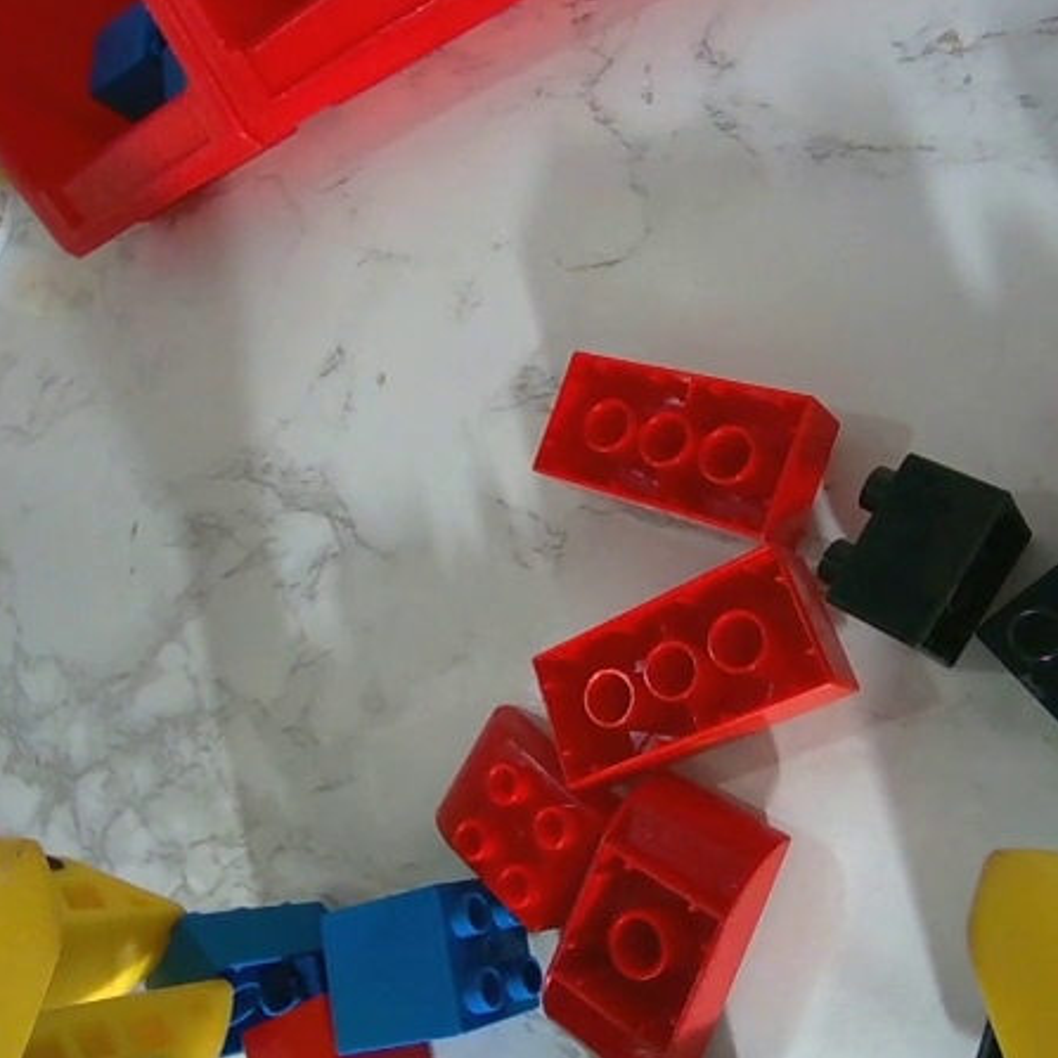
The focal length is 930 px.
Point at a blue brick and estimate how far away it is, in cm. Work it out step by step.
Position in the image: (431, 964)
Endpoints: (329, 986), (525, 942)
Apparent size = sqrt((525 - 329)^2 + (986 - 942)^2) = 201 px
True size: about 4.8 cm
Distance from the camera = focal length * true size / apparent size = 930 * 4.8 / 201 = 22.2 cm
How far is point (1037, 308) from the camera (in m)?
0.191
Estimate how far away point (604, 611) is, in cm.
23.7
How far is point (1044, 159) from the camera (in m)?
0.196
